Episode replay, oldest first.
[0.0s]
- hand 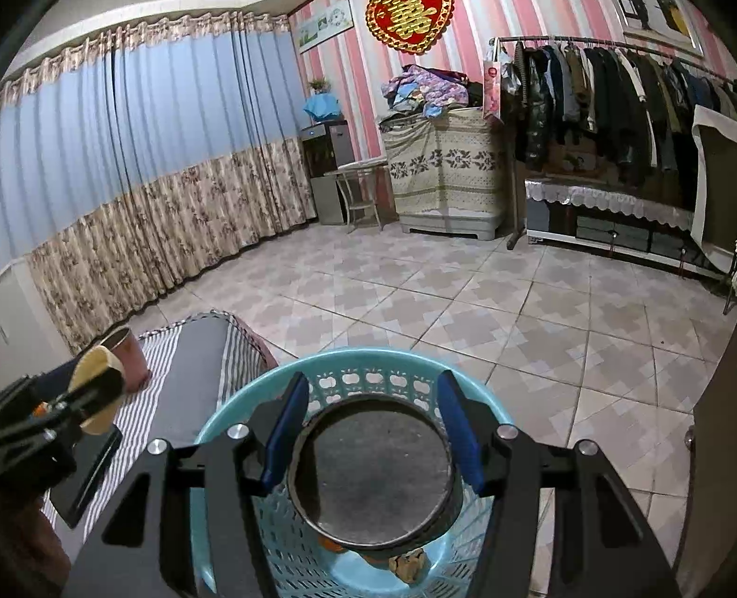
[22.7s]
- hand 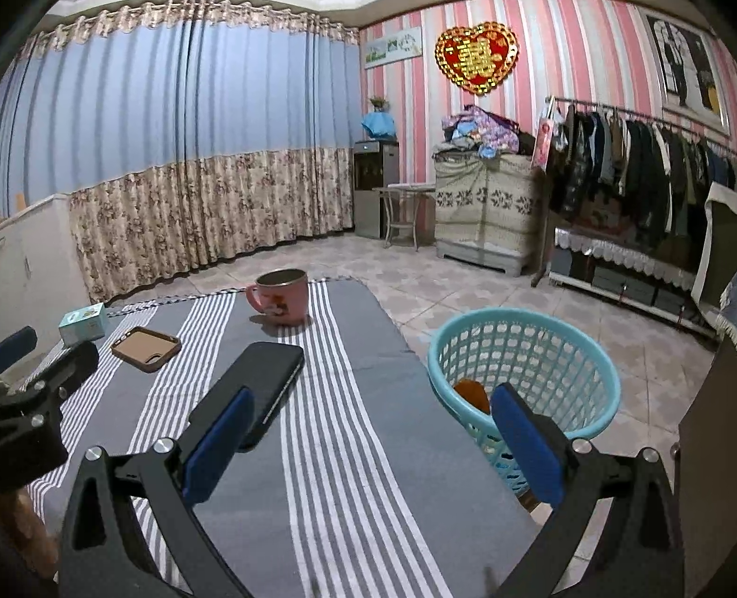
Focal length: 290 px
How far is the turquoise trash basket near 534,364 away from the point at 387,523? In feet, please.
1.2 ft
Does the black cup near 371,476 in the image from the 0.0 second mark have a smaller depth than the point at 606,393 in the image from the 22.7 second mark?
Yes
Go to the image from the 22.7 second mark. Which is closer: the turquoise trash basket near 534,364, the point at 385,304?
The turquoise trash basket near 534,364
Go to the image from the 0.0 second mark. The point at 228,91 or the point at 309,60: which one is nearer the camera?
The point at 228,91
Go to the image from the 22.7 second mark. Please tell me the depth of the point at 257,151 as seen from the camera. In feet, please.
7.3 ft
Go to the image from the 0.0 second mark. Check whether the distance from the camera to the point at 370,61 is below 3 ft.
No
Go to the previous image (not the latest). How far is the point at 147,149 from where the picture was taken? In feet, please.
5.2 ft
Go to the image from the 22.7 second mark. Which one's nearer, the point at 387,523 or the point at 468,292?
The point at 387,523
